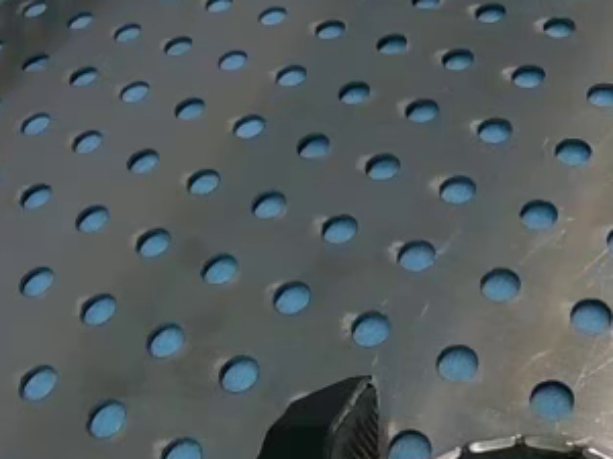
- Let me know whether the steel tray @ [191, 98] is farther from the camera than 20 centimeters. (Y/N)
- N
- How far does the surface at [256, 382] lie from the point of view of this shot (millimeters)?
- 123 millimeters
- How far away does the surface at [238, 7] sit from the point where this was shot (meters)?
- 0.19 meters
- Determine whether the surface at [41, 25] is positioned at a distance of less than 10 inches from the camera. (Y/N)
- Y
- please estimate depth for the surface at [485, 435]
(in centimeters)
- 10 centimeters
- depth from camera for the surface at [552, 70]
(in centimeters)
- 15 centimeters
